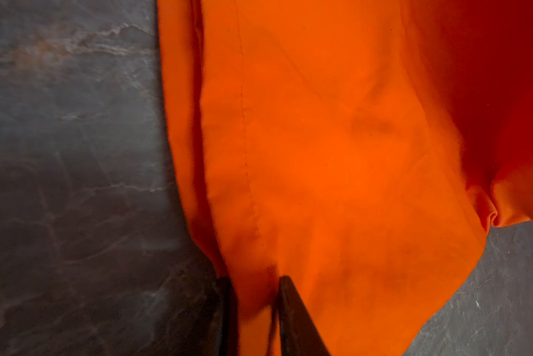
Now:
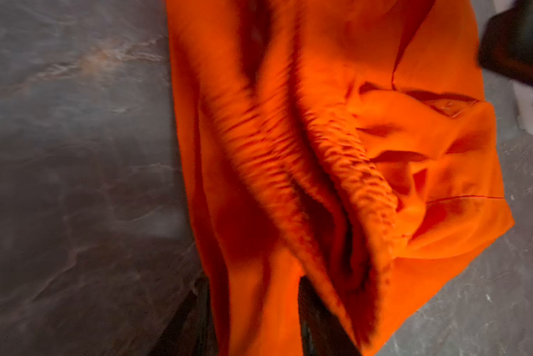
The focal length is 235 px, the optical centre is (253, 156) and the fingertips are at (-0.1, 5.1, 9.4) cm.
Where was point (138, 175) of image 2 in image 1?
[94, 199]
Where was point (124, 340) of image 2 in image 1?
out of view
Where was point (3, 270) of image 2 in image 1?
out of view
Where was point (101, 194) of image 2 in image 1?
[43, 227]
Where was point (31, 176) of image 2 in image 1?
out of view
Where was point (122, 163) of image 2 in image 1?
[73, 184]
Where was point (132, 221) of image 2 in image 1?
[85, 259]
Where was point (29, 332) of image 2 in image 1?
out of view
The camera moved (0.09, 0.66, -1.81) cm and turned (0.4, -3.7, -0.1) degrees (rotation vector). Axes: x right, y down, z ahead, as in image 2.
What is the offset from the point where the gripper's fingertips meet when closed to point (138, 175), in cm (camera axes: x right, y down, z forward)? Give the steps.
Match in image 1: (94, 199)
Lens distortion: small
Without the rotation = (94, 199) rotated by (-0.4, 3.7, 0.1) degrees = (115, 199)
Shift in y = 199 - 175 = 24 px
Pixels from centre = 199 - 156 = 43 px
Depth = (focal length · move down - pixels from centre · move ahead) / shift = (235 · 0.66 - 43 · (-1.81)) / 24 = (155.1 - (-77.83)) / 24 = 232.93 / 24 = 9.7 cm
Right of the camera = (x - centre x) · depth / focal length = (138 - 253) · 9.7 / 235 = -4.7 cm
Down from the camera = (y - centre y) · depth / focal length = (175 - 156) · 9.7 / 235 = 0.8 cm
From the fingertips = (right, down, depth) - fingertips = (-4.7, 0.8, 9.7) - (-0.1, 5.1, 9.4) = (-4.6, -4.3, 0.3) cm
Between the fingers? no
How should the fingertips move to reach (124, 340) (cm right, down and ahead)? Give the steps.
Match in image 1: out of view, so can't triangulate
Depth by eye ≈ 9.2 cm
Right of the camera ≈ -5.1 cm
Down from the camera ≈ 6.7 cm
From the fingertips = (right, down, depth) - fingertips = (-5.1, 6.7, 9.2) - (-0.1, 5.1, 9.4) = (-5.0, 1.6, -0.2) cm
Between the fingers? maybe
